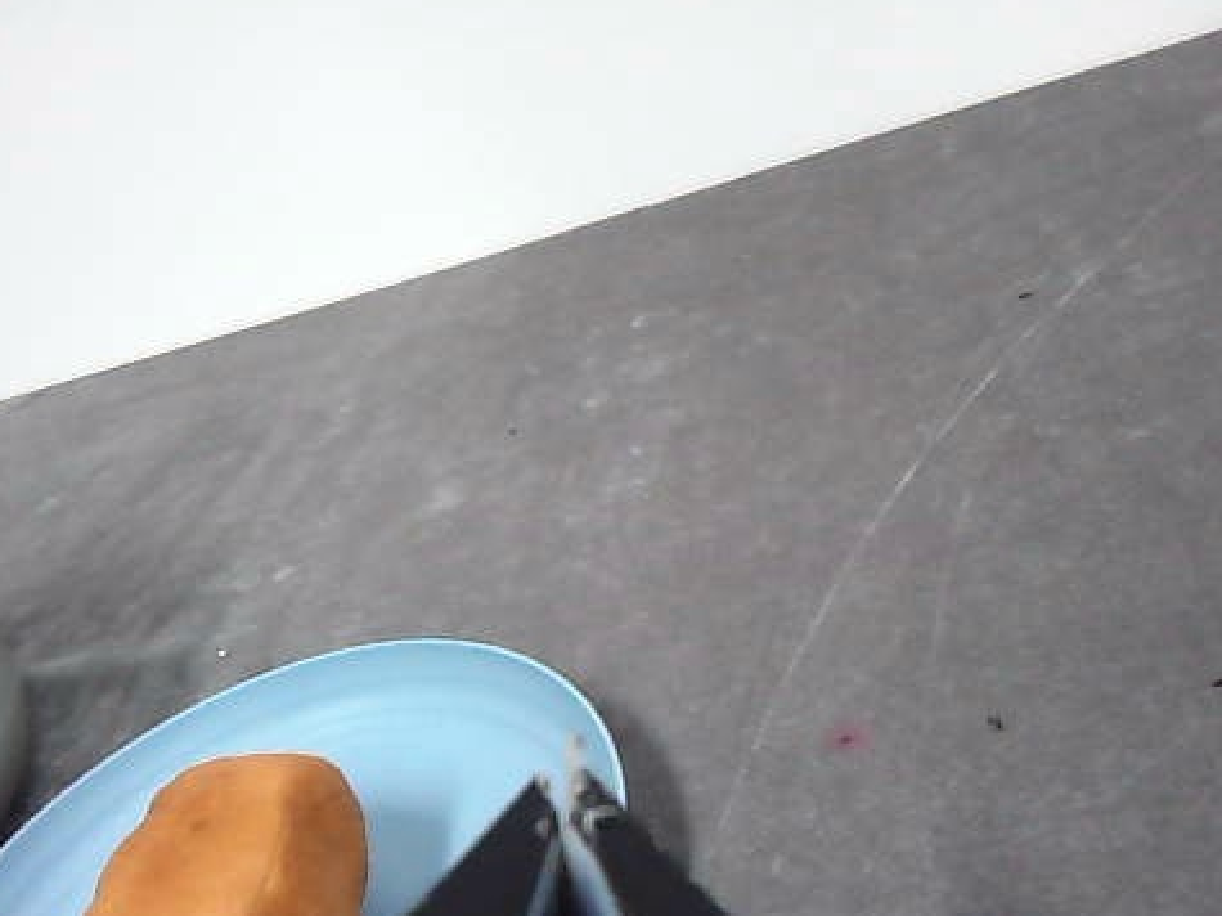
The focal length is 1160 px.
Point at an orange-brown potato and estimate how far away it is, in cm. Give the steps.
Position in the image: (217, 894)
Endpoints: (96, 890), (364, 890)
Apparent size = 364 - 96 = 268 px
True size ~ 6.0 cm
Distance = focal length * true size / apparent size = 1160 * 6.0 / 268 = 26.0 cm
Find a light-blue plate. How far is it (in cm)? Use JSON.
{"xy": [415, 732], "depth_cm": 35.5}
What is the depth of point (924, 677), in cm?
31.1
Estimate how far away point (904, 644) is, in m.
0.325
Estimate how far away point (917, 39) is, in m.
0.681
